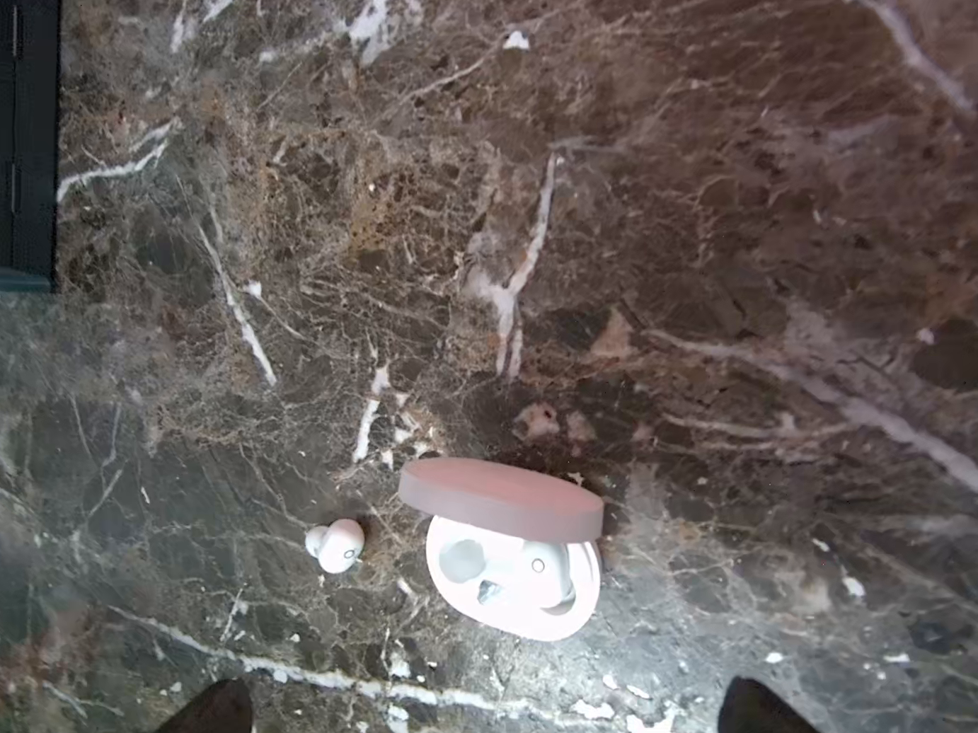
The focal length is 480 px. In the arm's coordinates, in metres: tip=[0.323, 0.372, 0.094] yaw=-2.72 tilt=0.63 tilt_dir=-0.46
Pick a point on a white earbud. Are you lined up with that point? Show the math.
White earbud: at (333, 543)
Going straight down, the gripper lands at: (555, 611)
Error right in the picture ~ -0.090 m
Error up in the picture ~ 0.011 m
Picture right, in the arm's axes = (cos(yaw), sin(yaw)) = (cos(-2.72), sin(-2.72)) = (-0.912, -0.409)
Picture up, in the arm's axes = (-sin(yaw), cos(yaw)) = (0.409, -0.912)
Move = error right * picture right + error up * picture up = -0.090 * (-0.912, -0.409) + 0.011 * (0.409, -0.912) = (0.087, 0.027) m
Target = tip + move = (0.323, 0.372) + (0.087, 0.027) = (0.410, 0.399) m
Length of the move = sqrt(0.087**2 + 0.027**2) = 0.091 m
Lined up (within 0.02 m)? 0.091 >= 0.02, so no
